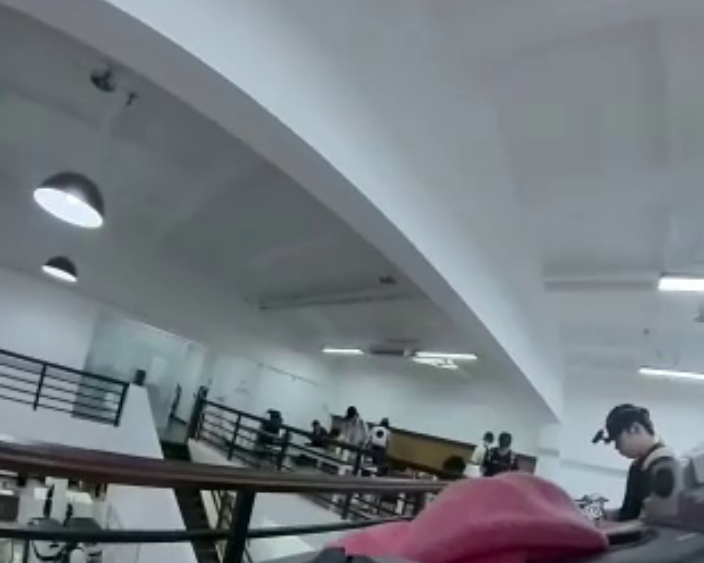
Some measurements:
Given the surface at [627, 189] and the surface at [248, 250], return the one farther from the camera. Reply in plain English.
Of the surface at [627, 189] and the surface at [248, 250], the more remote from the camera is the surface at [248, 250].
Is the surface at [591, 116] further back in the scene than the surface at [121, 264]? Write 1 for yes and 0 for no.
0
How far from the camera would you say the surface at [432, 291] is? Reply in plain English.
Seen from the camera, the surface at [432, 291] lies at a depth of 2.37 m.
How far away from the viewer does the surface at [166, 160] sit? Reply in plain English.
Looking through the camera, the surface at [166, 160] is about 4.16 m away.
